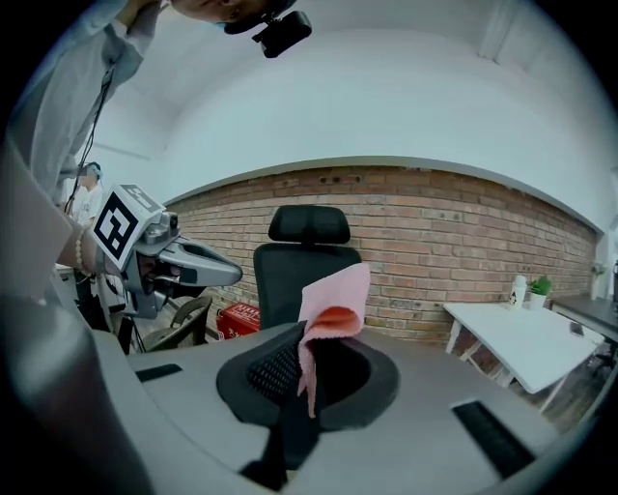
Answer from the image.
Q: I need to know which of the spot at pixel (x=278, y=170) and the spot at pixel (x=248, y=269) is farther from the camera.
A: The spot at pixel (x=248, y=269)
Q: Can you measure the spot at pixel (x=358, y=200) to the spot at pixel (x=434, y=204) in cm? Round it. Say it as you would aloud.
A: Forty-one centimetres
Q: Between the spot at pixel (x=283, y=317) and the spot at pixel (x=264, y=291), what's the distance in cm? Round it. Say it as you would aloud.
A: Fifteen centimetres
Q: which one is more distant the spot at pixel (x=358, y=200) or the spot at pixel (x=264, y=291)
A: The spot at pixel (x=358, y=200)
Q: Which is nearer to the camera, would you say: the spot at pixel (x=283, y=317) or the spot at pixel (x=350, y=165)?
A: The spot at pixel (x=283, y=317)
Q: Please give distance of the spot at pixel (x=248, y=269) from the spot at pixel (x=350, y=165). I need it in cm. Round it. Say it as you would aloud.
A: Ninety-six centimetres
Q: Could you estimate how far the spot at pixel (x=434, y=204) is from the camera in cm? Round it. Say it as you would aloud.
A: Sixty-three centimetres
